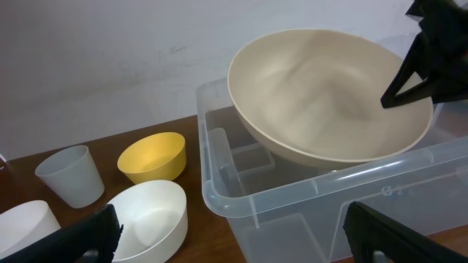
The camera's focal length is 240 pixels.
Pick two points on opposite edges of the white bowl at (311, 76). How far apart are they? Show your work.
Physical size ≈ 19.3 cm
Edge pixels: (227, 79), (430, 120)
Size in the image = √((430 − 227)² + (120 − 79)²) = 207 px
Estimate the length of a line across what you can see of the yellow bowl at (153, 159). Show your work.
Physical size ≈ 11.3 cm
Edge pixels: (117, 161), (185, 154)
Size in the image = √((185 − 117)² + (161 − 154)²) = 68 px
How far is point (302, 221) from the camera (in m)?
0.185
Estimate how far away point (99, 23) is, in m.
0.518
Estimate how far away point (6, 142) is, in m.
0.622
